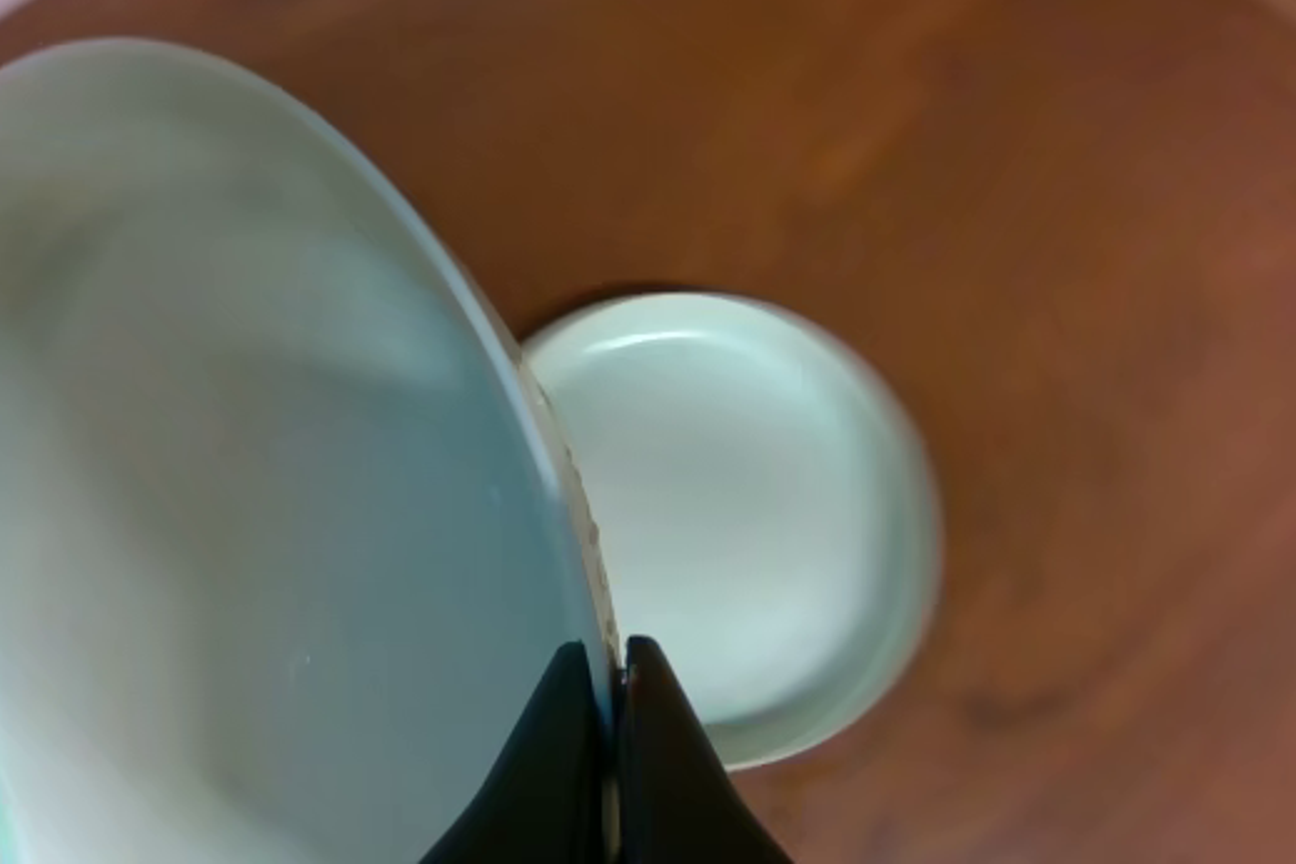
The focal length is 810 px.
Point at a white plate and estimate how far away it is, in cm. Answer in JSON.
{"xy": [742, 440], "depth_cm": 33.9}
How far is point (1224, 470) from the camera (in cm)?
35.1
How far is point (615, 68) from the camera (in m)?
0.39
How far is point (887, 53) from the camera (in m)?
0.40
